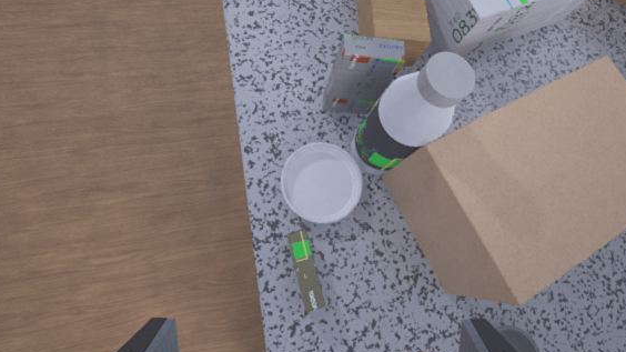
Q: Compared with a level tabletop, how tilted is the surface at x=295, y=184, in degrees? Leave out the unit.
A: 0
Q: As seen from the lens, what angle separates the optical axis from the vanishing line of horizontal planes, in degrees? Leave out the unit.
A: 75
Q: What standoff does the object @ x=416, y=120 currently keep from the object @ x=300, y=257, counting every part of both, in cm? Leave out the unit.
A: 7.8
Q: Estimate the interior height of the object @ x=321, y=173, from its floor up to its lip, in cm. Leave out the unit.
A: 0.9
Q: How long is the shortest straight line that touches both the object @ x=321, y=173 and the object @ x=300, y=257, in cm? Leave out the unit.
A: 0.8
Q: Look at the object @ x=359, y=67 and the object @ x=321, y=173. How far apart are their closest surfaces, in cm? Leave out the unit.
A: 3.6
